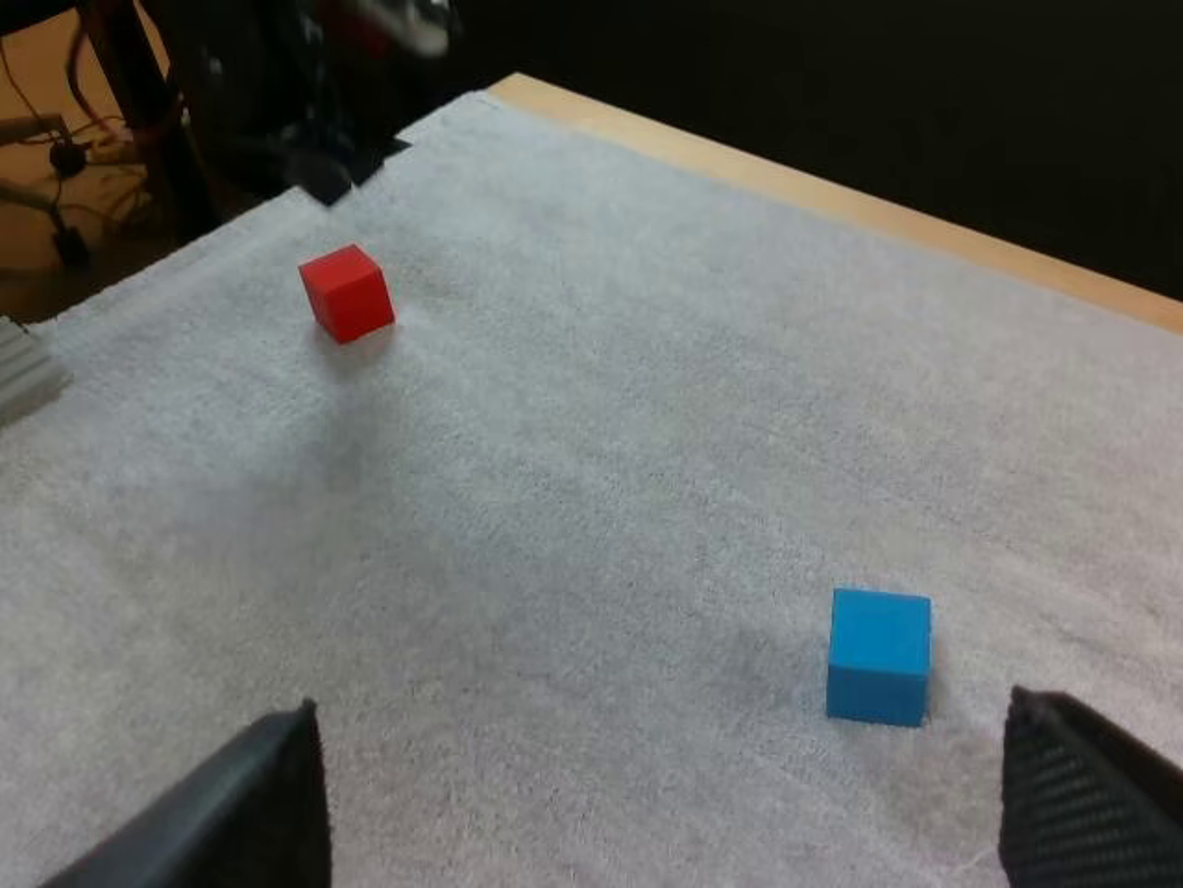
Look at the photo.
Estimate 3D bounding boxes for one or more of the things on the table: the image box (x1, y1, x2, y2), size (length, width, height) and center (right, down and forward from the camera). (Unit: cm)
- blue cube: [826, 588, 932, 727]; [4.2, 4.0, 3.7]; [12.1, 9.3, 47.6] cm

